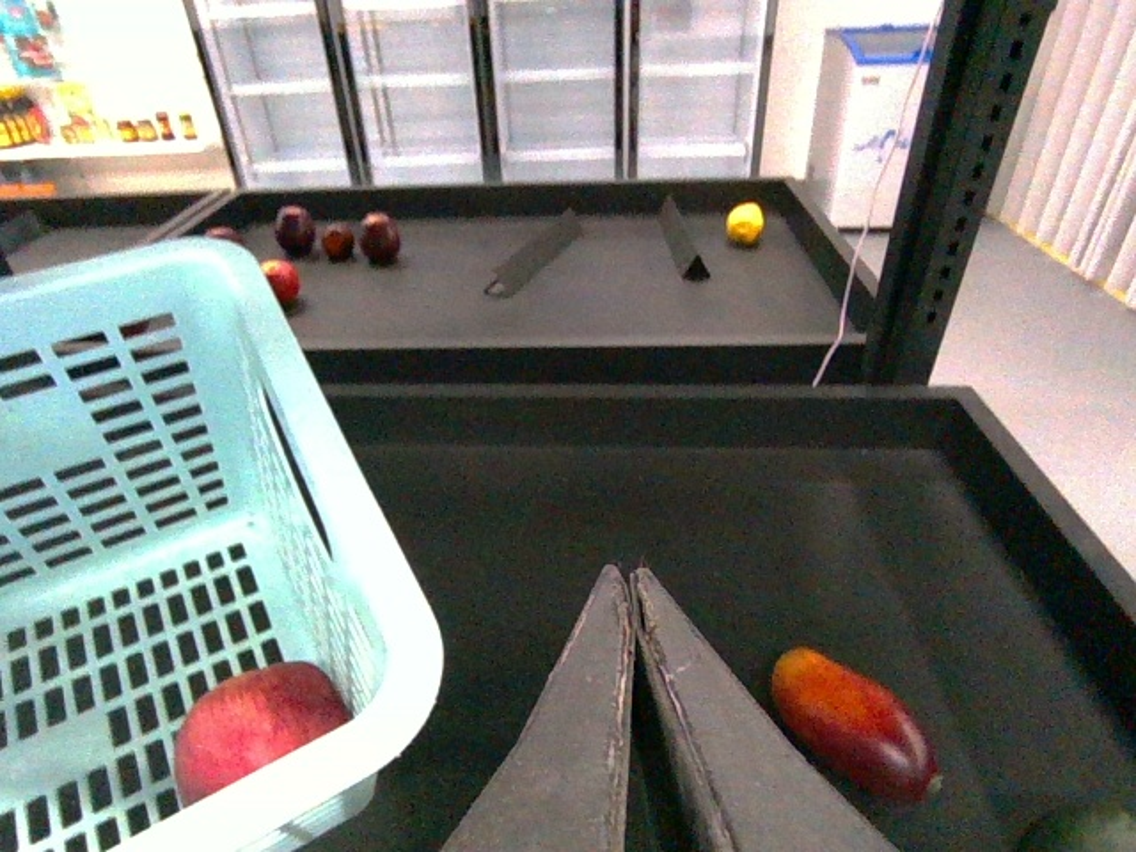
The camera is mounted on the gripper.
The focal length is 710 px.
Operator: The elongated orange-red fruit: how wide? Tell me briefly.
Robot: The width across the elongated orange-red fruit works out to 6.8 cm.
